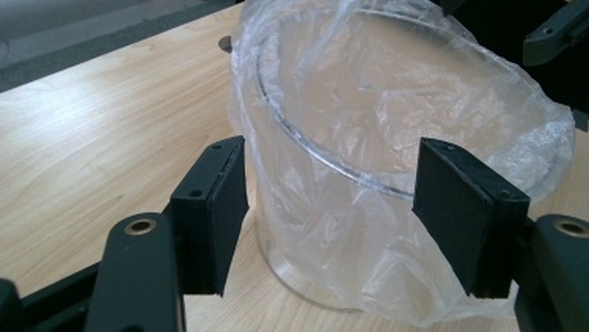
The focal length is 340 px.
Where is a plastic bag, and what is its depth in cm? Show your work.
Position in the image: (409, 96)
Edge pixels: (319, 304), (432, 3)
Apparent size = sqrt((432 - 319)^2 + (304 - 3)^2) = 322 px
Actual size ≈ 23.5 cm
Depth = focal length * actual size / apparent size = 340 * 23.5 / 322 = 24.8 cm
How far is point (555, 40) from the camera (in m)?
0.18
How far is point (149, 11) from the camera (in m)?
1.74
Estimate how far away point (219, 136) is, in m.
0.35
